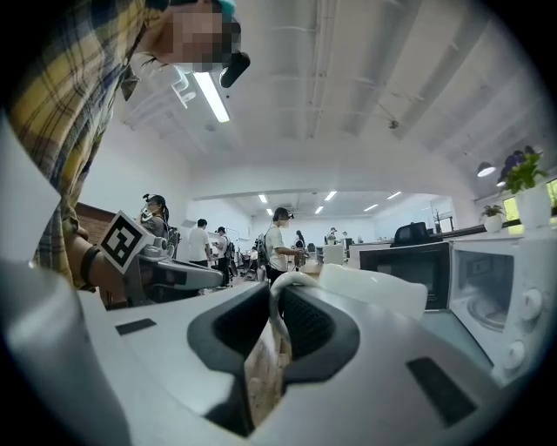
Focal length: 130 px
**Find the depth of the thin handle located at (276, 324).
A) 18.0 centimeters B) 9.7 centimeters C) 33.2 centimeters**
B

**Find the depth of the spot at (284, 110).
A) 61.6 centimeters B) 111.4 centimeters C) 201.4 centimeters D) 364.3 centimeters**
C

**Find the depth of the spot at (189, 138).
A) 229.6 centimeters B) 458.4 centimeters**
A

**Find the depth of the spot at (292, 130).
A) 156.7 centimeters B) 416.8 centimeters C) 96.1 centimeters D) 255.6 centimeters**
D

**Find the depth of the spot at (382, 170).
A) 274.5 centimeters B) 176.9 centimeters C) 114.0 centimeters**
A

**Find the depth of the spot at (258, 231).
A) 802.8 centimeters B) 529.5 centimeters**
B

